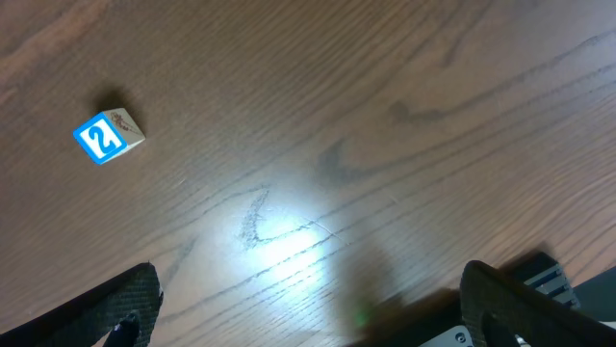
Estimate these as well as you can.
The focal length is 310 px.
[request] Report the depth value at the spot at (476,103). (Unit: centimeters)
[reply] Roughly 25.8 centimeters from the viewpoint.
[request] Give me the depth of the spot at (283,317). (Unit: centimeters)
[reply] Estimated at 31.5 centimeters.
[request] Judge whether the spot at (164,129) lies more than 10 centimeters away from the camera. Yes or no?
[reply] Yes
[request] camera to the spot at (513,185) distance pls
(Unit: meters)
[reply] Estimated at 0.281 meters.
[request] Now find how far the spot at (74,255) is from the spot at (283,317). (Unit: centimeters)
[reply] I get 20.6 centimeters.
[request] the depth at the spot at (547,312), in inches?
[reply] Estimated at 2.5 inches.
